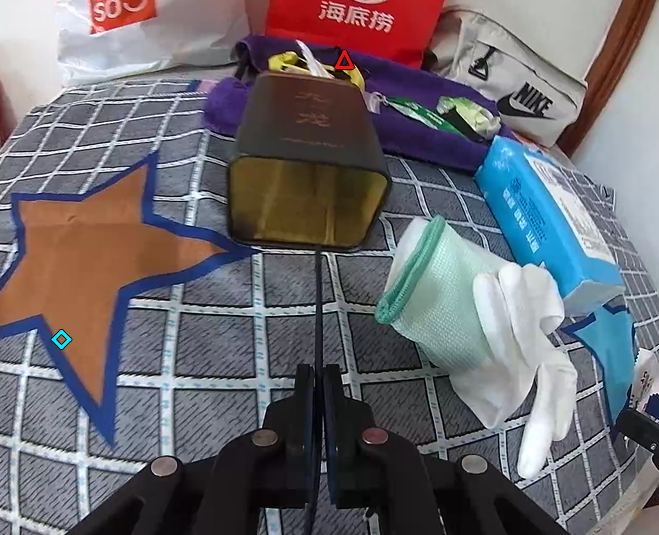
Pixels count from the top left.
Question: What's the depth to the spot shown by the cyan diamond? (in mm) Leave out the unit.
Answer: 115

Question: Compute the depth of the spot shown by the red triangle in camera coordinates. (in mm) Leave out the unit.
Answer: 359

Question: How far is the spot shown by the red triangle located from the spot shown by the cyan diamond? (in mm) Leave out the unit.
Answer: 423

